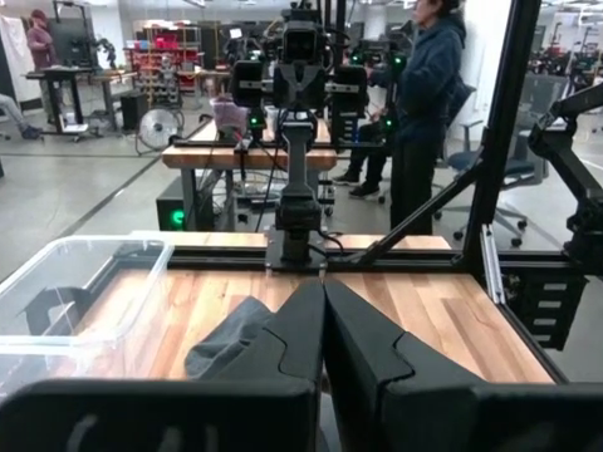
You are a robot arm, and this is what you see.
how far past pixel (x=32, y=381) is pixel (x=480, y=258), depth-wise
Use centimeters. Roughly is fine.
approximately 45 cm
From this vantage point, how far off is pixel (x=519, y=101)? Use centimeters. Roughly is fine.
approximately 73 cm
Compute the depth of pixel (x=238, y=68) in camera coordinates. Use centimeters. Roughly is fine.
approximately 57 cm
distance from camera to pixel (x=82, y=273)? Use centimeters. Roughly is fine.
approximately 68 cm
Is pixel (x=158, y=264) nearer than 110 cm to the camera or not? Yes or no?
yes
